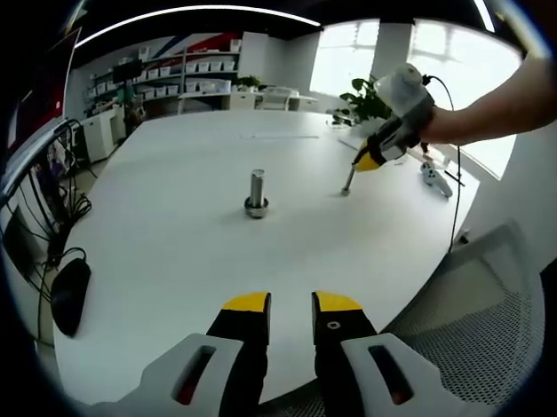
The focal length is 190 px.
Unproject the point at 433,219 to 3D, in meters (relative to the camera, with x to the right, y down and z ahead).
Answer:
(0.369, 0.026, 0.335)

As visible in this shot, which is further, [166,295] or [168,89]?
[168,89]

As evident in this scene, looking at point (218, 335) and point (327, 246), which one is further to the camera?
point (327, 246)

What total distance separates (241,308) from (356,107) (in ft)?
3.444

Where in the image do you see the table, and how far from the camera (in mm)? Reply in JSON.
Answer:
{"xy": [171, 261], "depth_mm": 196}

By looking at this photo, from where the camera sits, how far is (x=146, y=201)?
10.77 inches

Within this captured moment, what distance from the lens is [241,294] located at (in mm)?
179

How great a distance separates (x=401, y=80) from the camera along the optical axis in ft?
0.525

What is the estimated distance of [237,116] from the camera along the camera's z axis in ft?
2.791

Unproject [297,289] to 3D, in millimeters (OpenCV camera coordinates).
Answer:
(20, 88, 191)

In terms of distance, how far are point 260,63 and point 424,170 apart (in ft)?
16.964

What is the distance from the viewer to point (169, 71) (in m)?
3.217

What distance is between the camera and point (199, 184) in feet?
1.087

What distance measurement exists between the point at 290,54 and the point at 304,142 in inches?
197.10

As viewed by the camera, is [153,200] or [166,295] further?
[153,200]

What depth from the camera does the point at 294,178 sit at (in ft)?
1.258

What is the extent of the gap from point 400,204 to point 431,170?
329 mm

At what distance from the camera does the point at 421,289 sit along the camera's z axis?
7.61 inches
